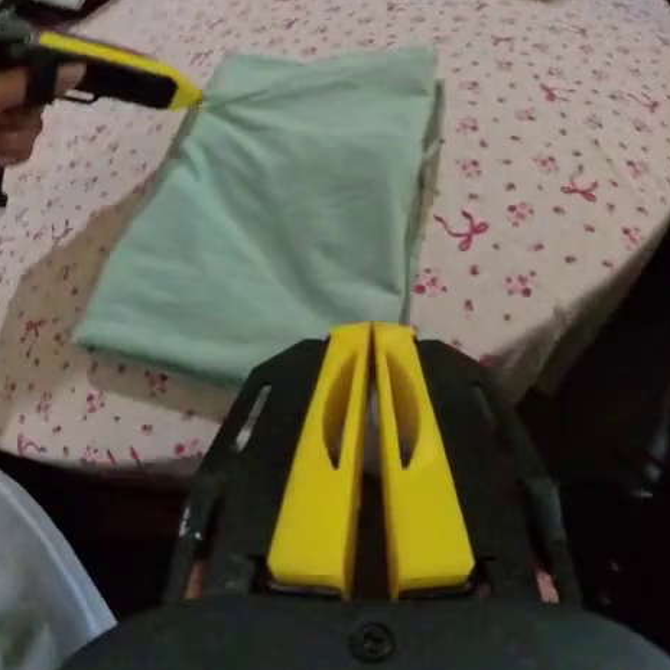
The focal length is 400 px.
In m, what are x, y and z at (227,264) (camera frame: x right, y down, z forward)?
(-0.063, -0.041, 0.231)

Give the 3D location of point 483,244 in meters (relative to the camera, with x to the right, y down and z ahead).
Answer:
(0.086, -0.053, 0.224)

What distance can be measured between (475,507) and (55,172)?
455 millimetres

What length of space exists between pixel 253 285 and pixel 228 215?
0.055 m

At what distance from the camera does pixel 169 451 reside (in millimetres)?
210

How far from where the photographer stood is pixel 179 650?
4.4 cm

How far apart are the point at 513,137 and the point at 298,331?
20.6 centimetres

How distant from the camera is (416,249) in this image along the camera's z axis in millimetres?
229

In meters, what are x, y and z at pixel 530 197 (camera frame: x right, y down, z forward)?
(0.124, -0.089, 0.231)

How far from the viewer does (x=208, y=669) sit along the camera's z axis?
42 mm

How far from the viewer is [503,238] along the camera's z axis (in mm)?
223

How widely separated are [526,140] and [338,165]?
13.9 centimetres

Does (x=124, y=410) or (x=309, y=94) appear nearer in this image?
(x=124, y=410)

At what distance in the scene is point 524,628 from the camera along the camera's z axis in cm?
4.3

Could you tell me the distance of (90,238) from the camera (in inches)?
11.27

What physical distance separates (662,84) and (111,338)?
1.635 feet

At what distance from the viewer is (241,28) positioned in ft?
1.261

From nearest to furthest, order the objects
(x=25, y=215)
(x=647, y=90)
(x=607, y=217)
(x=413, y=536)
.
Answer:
(x=413, y=536) < (x=607, y=217) < (x=647, y=90) < (x=25, y=215)

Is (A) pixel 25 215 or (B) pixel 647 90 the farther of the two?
(A) pixel 25 215

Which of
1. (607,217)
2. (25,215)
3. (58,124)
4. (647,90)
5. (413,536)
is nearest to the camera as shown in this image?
(413,536)

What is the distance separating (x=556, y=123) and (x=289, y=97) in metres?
0.203

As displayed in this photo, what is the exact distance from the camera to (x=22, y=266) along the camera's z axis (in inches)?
11.59

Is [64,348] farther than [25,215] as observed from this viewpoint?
No
